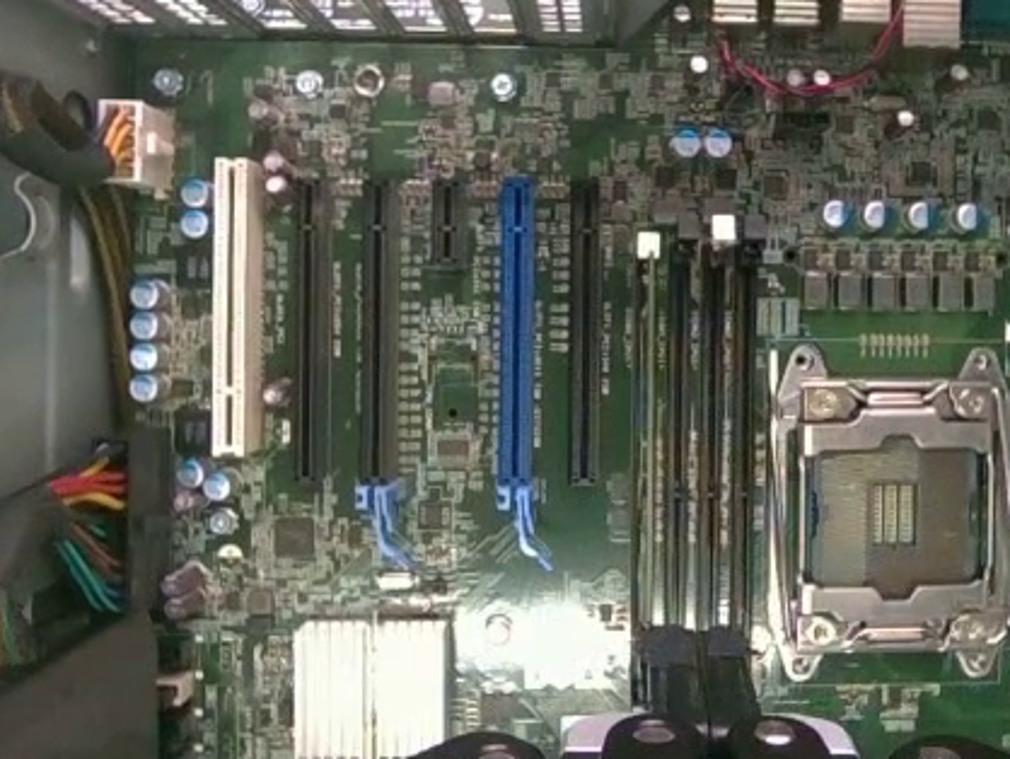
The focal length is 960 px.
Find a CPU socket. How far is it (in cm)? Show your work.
Pixel: (895, 528)
Edge pixels: (895, 381), (899, 650)
Apparent size = √((899 − 895)² + (650 − 381)²) = 269 px
Physical size ≈ 8.2 cm
Depth = focal length × physical size / apparent size = 960 × 8.2 / 269 = 29.3 cm
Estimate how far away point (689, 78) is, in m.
0.29
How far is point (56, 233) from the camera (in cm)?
25.5
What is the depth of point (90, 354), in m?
0.27
